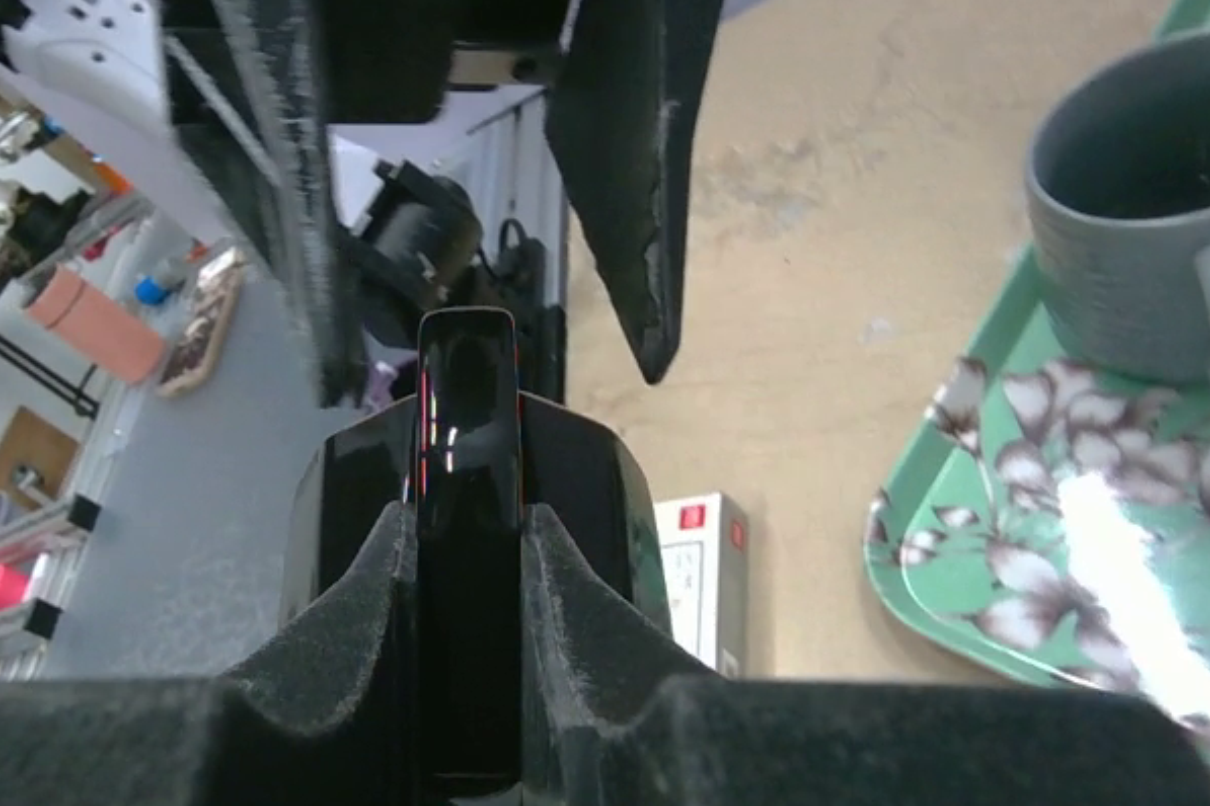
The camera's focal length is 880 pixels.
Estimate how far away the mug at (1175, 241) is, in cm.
32.0
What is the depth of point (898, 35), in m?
0.534
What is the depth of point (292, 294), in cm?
14.3
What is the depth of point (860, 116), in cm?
51.6
